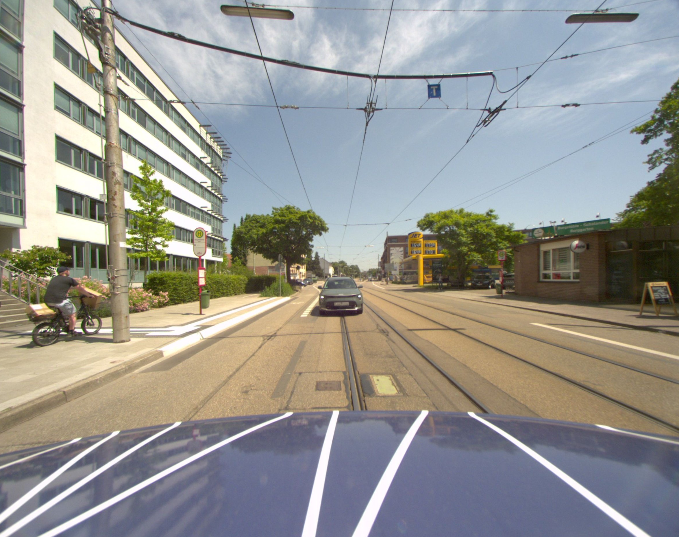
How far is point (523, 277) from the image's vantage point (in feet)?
57.7

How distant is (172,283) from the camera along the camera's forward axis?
45.3ft

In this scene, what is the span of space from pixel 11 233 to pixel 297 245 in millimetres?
18501

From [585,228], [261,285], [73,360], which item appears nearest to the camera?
[73,360]

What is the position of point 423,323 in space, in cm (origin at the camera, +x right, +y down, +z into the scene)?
(309, 206, 971)

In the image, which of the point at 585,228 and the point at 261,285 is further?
the point at 261,285

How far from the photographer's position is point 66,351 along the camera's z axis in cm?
590

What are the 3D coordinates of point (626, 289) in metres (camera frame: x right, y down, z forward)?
(12.49, 0.94, 11.65)

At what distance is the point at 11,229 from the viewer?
13239 mm

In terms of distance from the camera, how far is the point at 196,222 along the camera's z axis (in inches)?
1244

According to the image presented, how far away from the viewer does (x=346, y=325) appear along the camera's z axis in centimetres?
929

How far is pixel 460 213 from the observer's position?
3100cm

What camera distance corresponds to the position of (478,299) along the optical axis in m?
19.7

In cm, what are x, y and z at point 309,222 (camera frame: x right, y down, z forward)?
(-301, -442, 2571)

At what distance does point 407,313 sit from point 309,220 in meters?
15.8

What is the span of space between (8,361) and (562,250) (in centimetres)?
2157

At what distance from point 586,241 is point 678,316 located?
472 centimetres

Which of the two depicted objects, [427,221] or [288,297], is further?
[427,221]

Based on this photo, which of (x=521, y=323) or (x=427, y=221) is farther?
(x=427, y=221)

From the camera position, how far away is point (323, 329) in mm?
8455

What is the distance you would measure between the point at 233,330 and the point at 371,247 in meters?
49.0

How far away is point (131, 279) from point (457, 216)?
3083cm

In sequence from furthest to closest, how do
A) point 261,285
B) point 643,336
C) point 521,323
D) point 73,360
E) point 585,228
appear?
1. point 261,285
2. point 585,228
3. point 521,323
4. point 643,336
5. point 73,360
